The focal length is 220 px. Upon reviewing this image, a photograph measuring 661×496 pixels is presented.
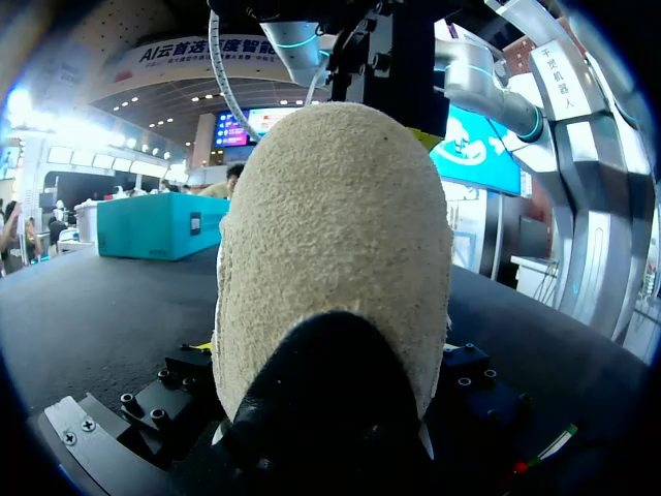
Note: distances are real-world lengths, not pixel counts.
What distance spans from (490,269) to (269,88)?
799.3 centimetres

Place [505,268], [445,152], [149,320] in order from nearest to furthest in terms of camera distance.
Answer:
1. [149,320]
2. [445,152]
3. [505,268]

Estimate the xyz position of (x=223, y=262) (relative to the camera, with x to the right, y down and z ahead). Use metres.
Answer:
(-0.025, 0.002, 0.049)

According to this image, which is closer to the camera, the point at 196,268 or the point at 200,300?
the point at 200,300

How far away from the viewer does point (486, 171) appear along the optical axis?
1308 mm

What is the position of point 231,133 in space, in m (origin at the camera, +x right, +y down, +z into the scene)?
(-3.352, -4.116, 6.214)

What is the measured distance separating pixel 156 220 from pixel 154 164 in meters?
7.840

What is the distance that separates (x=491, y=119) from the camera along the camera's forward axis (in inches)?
13.39

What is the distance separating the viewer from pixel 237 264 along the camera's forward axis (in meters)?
0.046

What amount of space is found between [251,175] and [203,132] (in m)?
8.210

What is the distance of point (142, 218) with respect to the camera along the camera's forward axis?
33.4 cm

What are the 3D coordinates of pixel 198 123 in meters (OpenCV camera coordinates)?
(-4.472, -4.452, 5.560)

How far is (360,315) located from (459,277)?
16.30 inches

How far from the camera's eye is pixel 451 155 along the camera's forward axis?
1.333 m

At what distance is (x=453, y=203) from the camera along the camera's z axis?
3.313 metres

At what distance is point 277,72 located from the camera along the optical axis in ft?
17.252

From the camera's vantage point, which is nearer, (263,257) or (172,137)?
(263,257)

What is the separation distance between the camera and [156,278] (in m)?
0.260

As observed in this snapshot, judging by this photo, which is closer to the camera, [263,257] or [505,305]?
[263,257]

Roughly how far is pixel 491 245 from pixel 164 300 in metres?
2.224

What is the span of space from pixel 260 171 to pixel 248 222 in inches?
0.48

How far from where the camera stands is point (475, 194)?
8.246ft

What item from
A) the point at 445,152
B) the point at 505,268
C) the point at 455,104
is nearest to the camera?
the point at 455,104
